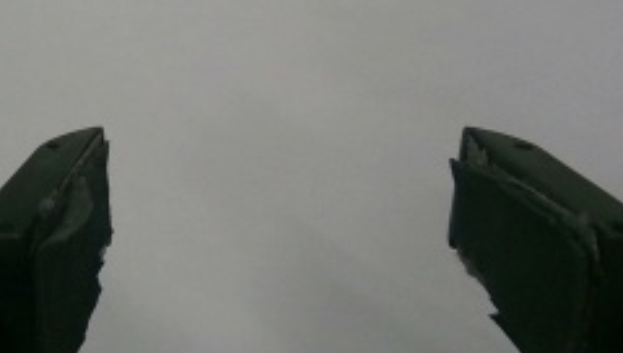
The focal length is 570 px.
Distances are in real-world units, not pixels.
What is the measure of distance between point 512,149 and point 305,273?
8.5 centimetres

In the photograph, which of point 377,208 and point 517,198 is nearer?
point 517,198

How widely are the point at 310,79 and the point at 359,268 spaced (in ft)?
0.22

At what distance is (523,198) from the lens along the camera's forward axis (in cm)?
8.6

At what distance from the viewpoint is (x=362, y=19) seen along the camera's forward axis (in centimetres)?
19.8

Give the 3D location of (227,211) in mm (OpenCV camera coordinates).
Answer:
(-27, 11, 178)

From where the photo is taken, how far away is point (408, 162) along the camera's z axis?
0.17 m

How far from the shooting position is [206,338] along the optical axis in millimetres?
164

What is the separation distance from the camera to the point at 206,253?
174 mm

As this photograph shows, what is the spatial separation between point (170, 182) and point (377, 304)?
0.08 m

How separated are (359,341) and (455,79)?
0.09m

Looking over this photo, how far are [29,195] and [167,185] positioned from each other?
0.11 metres

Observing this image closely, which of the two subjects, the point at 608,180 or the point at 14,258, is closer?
the point at 14,258

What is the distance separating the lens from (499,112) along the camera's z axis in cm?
17.6

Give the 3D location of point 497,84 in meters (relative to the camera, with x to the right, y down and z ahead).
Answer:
(0.056, -0.029, 0.180)

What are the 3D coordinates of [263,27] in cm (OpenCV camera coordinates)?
(-1.8, -5.5, 20.4)

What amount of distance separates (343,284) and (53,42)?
0.503 ft

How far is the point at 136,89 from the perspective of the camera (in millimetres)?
202

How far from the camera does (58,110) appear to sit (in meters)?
0.20

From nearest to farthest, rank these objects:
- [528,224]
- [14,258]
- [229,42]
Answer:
[14,258] < [528,224] < [229,42]

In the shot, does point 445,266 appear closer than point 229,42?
Yes

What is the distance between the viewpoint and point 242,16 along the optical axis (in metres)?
0.21

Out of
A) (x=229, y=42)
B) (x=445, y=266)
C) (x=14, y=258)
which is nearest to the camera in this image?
(x=14, y=258)
